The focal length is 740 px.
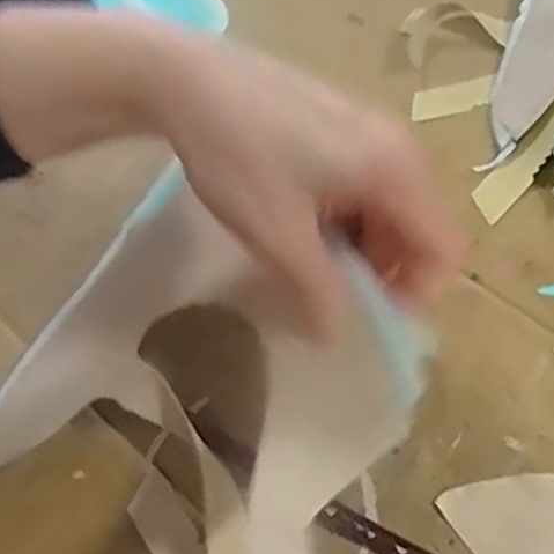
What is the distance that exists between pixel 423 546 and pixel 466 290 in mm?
114

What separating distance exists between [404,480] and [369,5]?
0.273 meters

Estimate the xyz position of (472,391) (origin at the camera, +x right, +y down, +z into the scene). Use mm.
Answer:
(88, 50, 344)

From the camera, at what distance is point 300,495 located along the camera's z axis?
25.9 cm

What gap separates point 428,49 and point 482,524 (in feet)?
0.809

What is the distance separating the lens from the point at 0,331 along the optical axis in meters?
0.365

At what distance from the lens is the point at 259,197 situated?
239 millimetres

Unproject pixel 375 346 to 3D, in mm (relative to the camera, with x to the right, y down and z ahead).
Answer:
(35, 24, 271)

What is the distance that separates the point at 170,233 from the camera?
0.329 metres

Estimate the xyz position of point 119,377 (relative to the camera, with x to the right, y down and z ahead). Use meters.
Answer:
(-0.066, 0.041, 0.321)

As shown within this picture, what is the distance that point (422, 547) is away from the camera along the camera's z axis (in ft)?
1.049

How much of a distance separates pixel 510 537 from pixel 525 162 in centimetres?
17.5

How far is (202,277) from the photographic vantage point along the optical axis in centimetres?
31.1

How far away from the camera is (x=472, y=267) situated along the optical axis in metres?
0.365

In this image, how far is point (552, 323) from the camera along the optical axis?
354 mm

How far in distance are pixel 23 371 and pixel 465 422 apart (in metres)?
0.201

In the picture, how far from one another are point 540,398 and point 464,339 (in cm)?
4.1

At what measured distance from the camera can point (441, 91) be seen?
1.318ft
